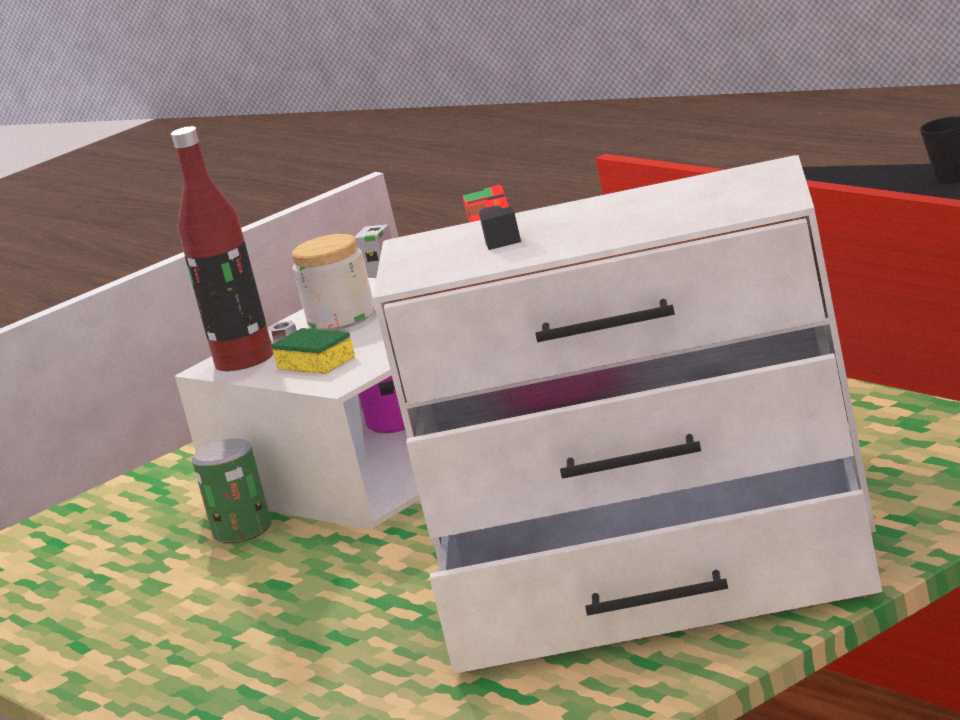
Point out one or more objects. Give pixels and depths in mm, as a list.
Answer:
- jar [332, 282]: 3507 mm
- sponge [313, 350]: 3378 mm

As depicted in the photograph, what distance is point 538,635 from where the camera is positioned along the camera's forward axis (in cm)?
288.8

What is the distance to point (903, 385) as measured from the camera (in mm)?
3771

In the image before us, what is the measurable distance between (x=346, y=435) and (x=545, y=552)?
0.51 m

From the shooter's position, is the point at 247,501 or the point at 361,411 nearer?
the point at 247,501

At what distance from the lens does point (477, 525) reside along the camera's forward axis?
2.93m

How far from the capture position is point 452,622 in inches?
113.61

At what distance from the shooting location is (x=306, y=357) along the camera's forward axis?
3392mm

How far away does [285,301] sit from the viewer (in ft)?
13.45

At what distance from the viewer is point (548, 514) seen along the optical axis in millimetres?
2924

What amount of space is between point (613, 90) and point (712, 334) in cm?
461.8

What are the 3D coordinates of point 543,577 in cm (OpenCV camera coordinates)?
(6.5, 22.2, 286.6)

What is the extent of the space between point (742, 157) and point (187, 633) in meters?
3.77

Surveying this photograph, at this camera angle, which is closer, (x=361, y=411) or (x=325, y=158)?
(x=361, y=411)

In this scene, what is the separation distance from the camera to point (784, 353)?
307.2 cm

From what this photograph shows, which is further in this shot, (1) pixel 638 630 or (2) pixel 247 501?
(2) pixel 247 501

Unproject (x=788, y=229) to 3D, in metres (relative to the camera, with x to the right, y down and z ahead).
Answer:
(0.318, -0.134, 2.899)

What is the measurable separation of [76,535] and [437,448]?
80.3 centimetres
